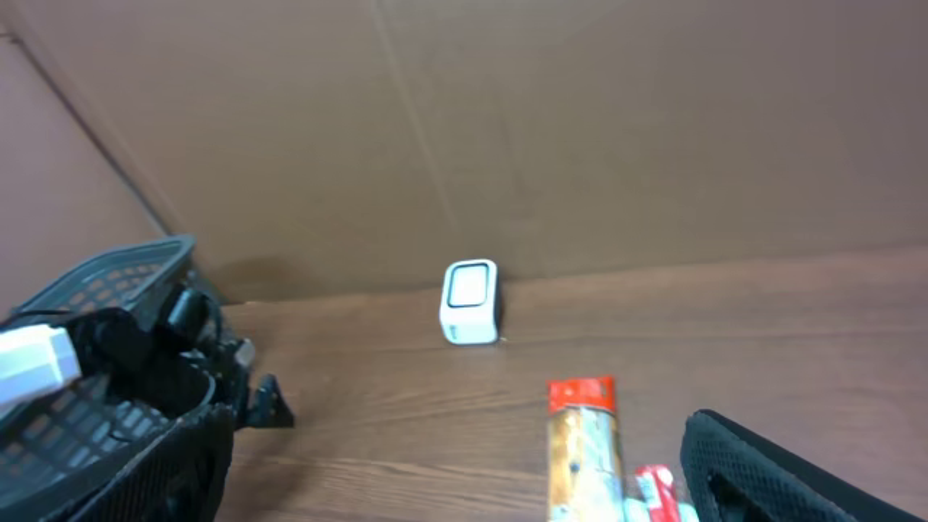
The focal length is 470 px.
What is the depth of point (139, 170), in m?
0.983
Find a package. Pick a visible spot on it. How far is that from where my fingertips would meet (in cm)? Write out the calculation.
Where the fingertips would meet: at (458, 431), depth ≈ 9.5 cm
Package: at (585, 464), depth ≈ 52.5 cm
Forward = object depth − fingertip depth = 52.5 − 9.5 = 43.0 cm
Right of the fingertips ≈ 14.1 cm
Down from the fingertips ≈ 19.6 cm
Straight-line distance = √(forward² + right² + down²) = √(43.0² + 14.1² + 19.6²) = 49.3 cm
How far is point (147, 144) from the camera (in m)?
0.932
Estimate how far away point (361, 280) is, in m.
1.006
